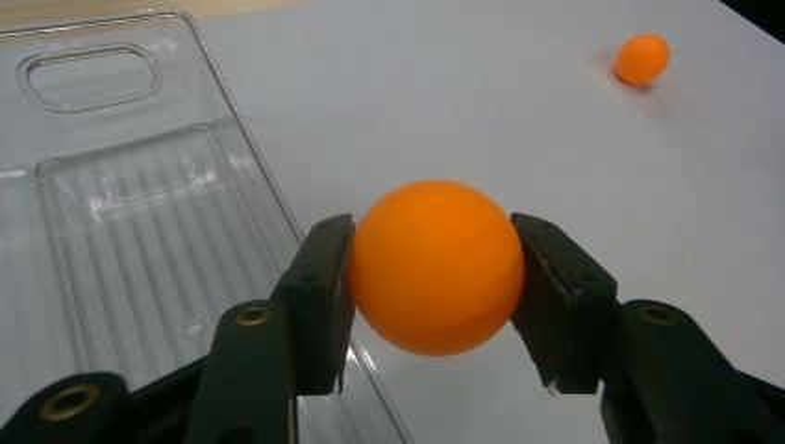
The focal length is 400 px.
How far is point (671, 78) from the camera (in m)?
0.375
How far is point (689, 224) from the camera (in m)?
0.281
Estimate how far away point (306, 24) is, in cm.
31.7
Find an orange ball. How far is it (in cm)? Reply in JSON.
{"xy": [645, 52], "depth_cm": 33.2}
